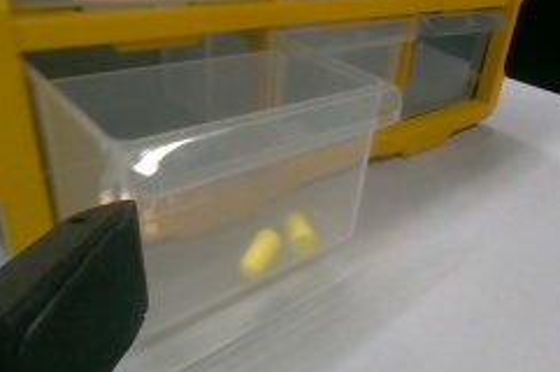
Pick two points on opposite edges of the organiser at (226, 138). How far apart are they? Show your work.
Real span ≈ 12.8 cm
Edge pixels: (54, 202), (360, 181)
Span in pixels = sqrt((360 - 54)^2 + (202 - 181)^2) = 307 px
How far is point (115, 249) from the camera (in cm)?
8.1
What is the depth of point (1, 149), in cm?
18.6
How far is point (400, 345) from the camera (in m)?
0.223
